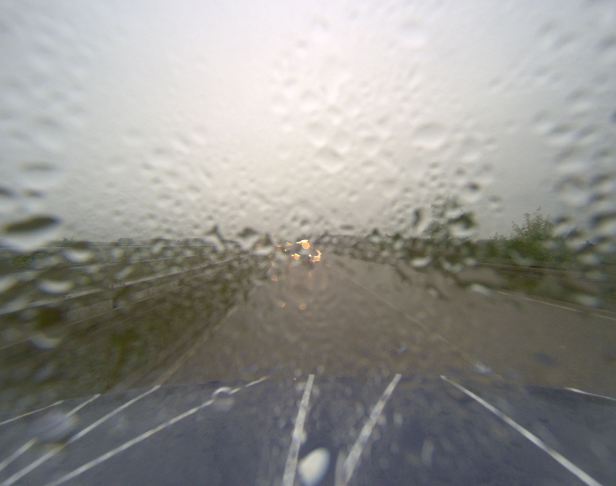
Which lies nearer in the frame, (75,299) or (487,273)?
(75,299)

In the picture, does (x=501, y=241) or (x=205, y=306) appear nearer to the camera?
(x=205, y=306)

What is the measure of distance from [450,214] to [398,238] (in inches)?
445

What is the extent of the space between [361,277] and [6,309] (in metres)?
11.1

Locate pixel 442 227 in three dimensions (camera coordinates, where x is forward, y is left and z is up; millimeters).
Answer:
(19414, -10342, 1208)

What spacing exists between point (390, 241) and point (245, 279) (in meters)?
23.8

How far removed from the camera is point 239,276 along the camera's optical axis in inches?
415

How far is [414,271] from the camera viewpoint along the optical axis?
13961mm

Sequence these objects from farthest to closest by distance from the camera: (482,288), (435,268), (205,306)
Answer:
(435,268) > (482,288) > (205,306)

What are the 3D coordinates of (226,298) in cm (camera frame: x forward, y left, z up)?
(732, 230, -157)

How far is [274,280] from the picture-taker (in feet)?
37.9

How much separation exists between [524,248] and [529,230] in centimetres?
109

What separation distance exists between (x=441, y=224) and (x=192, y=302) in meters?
19.2

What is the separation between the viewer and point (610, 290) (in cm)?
548

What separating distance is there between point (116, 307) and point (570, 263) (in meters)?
15.3

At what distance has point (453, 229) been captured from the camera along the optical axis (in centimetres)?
1809

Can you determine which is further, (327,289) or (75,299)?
(327,289)

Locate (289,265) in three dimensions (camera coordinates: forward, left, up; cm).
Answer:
(1929, 132, -167)

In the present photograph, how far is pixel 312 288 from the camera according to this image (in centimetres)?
939

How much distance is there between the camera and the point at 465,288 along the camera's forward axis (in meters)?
8.69

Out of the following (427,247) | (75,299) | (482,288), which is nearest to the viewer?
(75,299)

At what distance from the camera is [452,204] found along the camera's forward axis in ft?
64.5

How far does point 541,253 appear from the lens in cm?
1115
